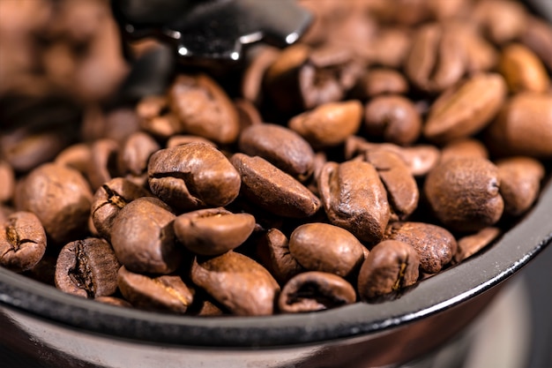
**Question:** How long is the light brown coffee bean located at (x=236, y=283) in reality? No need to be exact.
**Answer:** 1 cm

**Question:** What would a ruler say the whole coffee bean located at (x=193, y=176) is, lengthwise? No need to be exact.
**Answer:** 1 cm

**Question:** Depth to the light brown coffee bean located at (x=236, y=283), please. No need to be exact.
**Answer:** 10 cm

